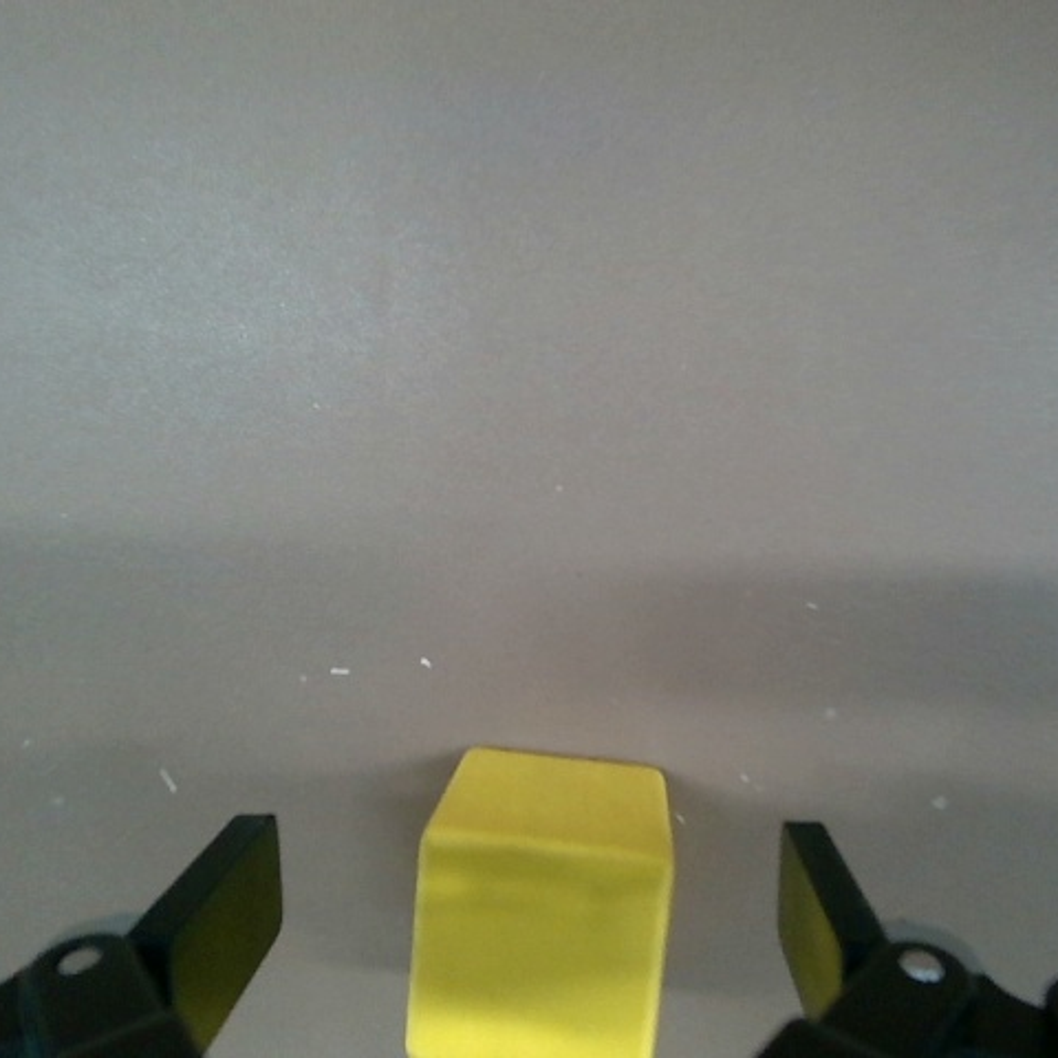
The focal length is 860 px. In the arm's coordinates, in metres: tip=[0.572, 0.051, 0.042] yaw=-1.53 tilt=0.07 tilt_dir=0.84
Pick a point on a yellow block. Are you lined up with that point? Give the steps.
Yellow block: pixel (547, 849)
Where the gripper would land: (537, 842)
Error right in the picture ≈ 0.002 m
Error up in the picture ≈ -0.001 m
Picture right, in the arm's axes = (cos(yaw), sin(yaw)) = (cos(-1.53), sin(-1.53)) = (0.041, -0.999)
Picture up, in the arm's axes = (-sin(yaw), cos(yaw)) = (0.999, 0.041)
Move = error right × picture right + error up × picture up = 0.002 × (0.041, -0.999) + (-0.001) × (0.999, 0.041) = (-0.001, -0.002) m
New position = tip + move = (0.572, 0.051) + (-0.001, -0.002) = (0.571, 0.049) m
Distance to move = √((-0.001)² + (-0.002)²) = 0.002 m
Lined up (within 0.02 m)? 0.002 < 0.02, so yes
